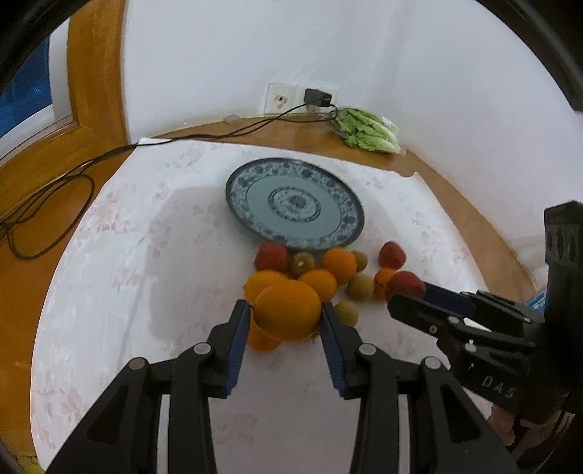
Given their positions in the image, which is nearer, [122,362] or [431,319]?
[431,319]

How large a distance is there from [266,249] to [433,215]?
13.38 inches

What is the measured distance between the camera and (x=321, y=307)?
112 mm

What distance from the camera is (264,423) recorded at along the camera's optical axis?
128 millimetres

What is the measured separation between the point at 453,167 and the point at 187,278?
75.0cm

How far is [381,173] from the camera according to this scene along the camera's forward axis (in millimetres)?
404

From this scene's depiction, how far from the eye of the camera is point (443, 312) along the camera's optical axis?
105 mm

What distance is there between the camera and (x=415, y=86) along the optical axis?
472 millimetres

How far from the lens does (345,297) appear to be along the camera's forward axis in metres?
0.210

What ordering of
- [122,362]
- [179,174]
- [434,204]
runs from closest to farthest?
1. [122,362]
2. [179,174]
3. [434,204]

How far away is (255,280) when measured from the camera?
0.173 m

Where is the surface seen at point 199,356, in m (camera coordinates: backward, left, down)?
(-0.072, 0.030, 0.039)

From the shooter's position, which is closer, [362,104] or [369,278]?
[369,278]

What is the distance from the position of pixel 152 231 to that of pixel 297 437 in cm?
23.6

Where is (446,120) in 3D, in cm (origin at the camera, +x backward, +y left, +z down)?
(-45.6, -49.6, -38.9)

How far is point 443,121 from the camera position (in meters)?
0.465

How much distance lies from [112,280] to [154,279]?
4.6 cm

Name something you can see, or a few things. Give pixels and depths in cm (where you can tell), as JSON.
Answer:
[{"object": "plate", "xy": [233, 198], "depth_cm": 24.7}, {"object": "red fruit", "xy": [405, 284], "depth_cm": 13.7}, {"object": "small orange", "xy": [383, 276], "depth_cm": 20.6}, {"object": "smaller orange", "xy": [261, 339]}, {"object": "held orange", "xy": [287, 312], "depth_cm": 10.4}]
